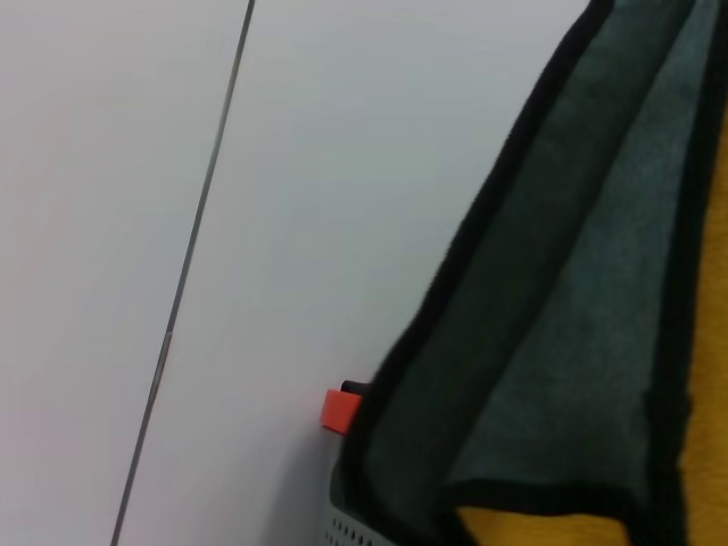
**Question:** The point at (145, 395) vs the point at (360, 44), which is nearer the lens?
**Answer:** The point at (145, 395).

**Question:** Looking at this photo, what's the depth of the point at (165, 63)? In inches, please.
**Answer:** 16.3 inches.

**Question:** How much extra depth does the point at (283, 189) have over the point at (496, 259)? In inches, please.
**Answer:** 6.9 inches.

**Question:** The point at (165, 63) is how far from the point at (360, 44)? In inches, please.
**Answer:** 5.7 inches.

